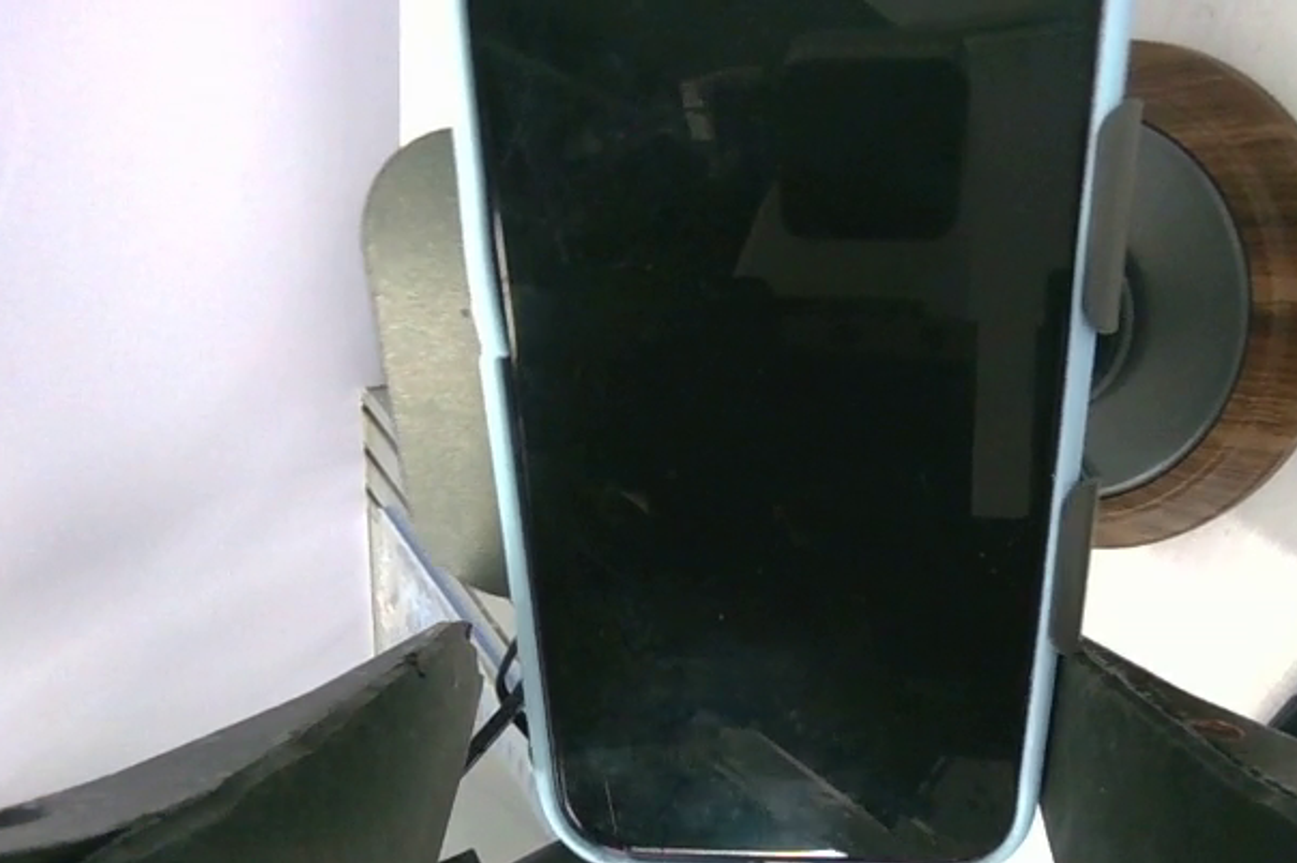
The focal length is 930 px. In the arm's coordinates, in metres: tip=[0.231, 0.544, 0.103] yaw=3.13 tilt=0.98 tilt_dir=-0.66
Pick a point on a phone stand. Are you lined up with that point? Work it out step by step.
Phone stand: at (1216, 363)
Spot straight below the gripper: (1050, 517)
Error right in the picture ≈ 0.035 m
Error up in the picture ≈ 0.039 m
Picture right, in the arm's axes = (cos(yaw), sin(yaw)) = (cos(3.13), sin(3.13)) = (-1.000, 0.012)
Picture up, in the arm's axes = (-sin(yaw), cos(yaw)) = (-0.012, -1.000)
Move = error right * picture right + error up * picture up = 0.035 * (-1.000, 0.012) + 0.039 * (-0.012, -1.000) = (-0.035, -0.039) m
Goal = tip + move = (0.231, 0.544) + (-0.035, -0.039) = (0.196, 0.505) m
Distance to move = sqrt((-0.035)^2 + (-0.039)^2) = 0.052 m
Lined up (within 0.02 m)? 0.052 >= 0.02, so no
